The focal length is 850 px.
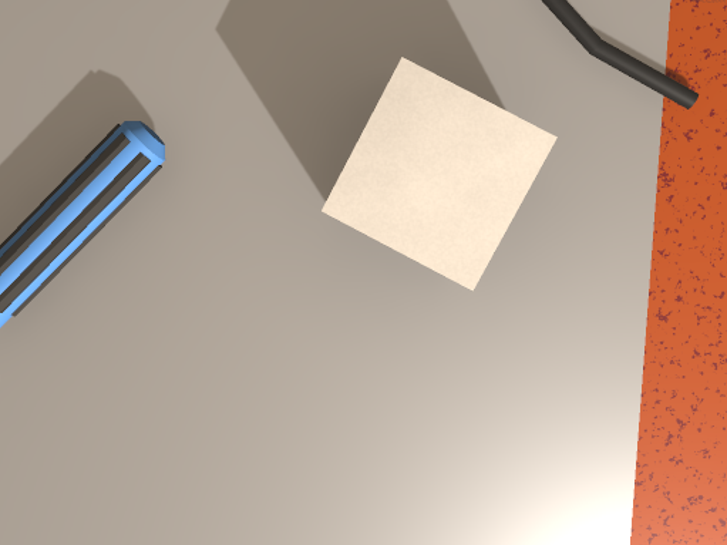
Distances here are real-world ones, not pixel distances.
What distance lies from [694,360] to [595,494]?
0.157 ft

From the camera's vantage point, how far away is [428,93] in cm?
20.3

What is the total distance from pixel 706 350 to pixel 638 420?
28mm

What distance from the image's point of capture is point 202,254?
9.79 inches

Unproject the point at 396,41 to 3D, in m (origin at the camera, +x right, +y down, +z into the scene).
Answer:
(0.009, -0.066, 0.243)

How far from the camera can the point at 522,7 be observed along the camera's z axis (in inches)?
9.51

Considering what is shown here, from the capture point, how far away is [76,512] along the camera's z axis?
0.840ft

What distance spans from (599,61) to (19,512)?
0.715 feet

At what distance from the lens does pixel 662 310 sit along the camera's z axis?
249mm

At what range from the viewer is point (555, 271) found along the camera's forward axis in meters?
0.248

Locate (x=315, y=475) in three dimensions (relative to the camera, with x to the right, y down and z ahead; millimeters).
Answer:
(-15, 61, 254)

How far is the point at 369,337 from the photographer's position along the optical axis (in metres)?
0.250

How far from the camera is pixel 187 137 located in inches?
9.67

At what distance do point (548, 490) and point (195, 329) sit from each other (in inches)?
4.48

